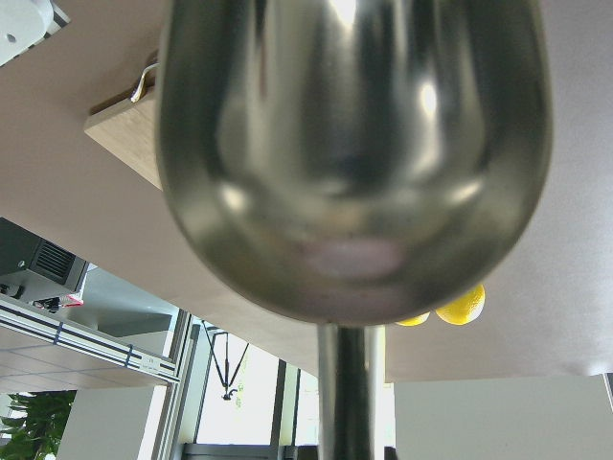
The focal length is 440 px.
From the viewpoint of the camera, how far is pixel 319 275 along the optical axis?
106 mm

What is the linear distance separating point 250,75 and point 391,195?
4.4cm

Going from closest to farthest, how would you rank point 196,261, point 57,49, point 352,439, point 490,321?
point 352,439 → point 57,49 → point 196,261 → point 490,321

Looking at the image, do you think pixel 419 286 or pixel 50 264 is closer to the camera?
pixel 419 286

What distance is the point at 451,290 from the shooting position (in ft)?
0.40

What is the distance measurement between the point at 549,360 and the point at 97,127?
91.3 centimetres

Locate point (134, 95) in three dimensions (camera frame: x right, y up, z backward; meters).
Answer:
(-0.137, 0.106, -0.351)

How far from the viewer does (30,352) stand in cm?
126.3

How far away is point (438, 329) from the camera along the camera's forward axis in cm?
78.3

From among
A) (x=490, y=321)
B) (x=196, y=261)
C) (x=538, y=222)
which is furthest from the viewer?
(x=490, y=321)

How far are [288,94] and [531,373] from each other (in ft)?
3.47

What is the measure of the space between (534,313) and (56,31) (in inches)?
27.98

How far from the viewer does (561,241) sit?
1.667ft

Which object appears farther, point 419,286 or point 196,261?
point 196,261

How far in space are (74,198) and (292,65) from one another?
474mm

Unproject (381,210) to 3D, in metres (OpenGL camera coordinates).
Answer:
(0.018, 0.004, -0.108)

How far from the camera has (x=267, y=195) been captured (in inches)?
4.27

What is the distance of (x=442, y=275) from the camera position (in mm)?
113

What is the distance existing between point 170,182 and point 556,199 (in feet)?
1.43

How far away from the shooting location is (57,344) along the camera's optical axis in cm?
117.5

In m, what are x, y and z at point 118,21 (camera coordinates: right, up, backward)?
(-0.132, 0.145, -0.309)

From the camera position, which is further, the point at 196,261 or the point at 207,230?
the point at 196,261

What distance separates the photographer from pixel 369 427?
95 mm
